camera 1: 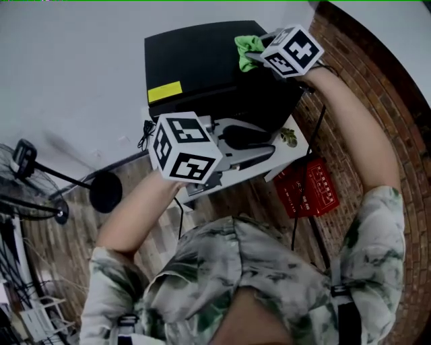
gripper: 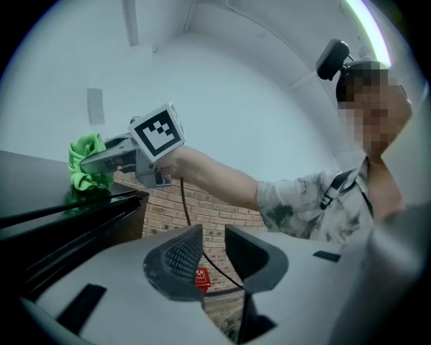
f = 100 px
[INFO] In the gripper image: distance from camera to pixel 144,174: 0.162 m.
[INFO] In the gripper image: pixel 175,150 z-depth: 0.177 m.
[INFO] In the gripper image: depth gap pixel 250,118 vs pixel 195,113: 0.157 m.
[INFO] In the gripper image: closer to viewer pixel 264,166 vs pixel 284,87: Pixel 264,166.
